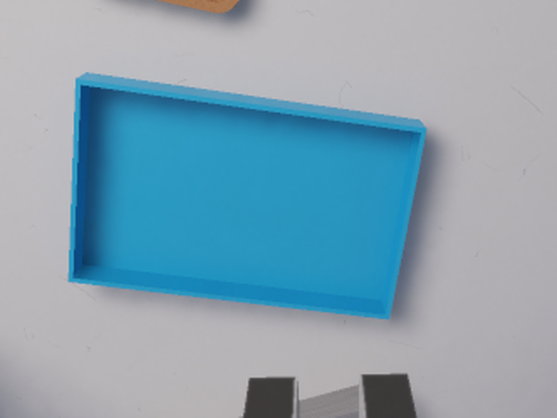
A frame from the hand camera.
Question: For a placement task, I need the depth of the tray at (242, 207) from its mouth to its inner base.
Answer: 20 mm

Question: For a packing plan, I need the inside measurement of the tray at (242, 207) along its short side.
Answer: 100 mm

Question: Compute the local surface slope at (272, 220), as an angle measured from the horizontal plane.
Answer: 0 deg

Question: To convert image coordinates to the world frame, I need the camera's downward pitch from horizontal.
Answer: 73 deg

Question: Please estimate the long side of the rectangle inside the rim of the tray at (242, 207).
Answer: 165 mm

